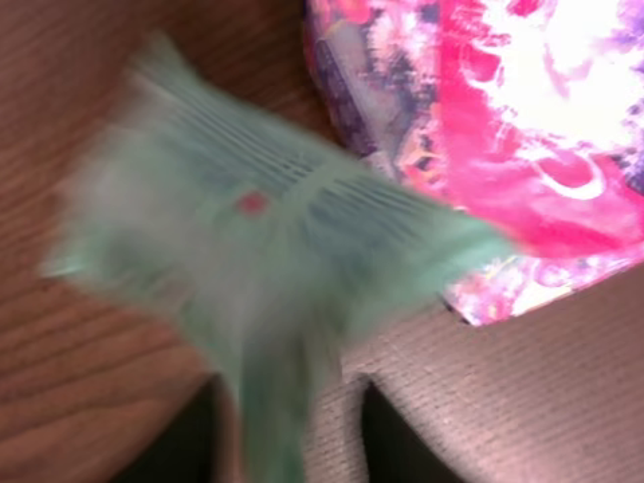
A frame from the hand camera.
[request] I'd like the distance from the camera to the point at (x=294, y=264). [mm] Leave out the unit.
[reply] 158
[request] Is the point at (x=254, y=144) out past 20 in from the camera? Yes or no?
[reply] No.
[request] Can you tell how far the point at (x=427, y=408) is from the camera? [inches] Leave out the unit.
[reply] 7.7
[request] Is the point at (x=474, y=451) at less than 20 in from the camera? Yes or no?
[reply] Yes.
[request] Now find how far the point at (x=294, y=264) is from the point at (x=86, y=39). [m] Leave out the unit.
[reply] 0.134
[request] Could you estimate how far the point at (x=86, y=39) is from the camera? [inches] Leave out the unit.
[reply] 7.1
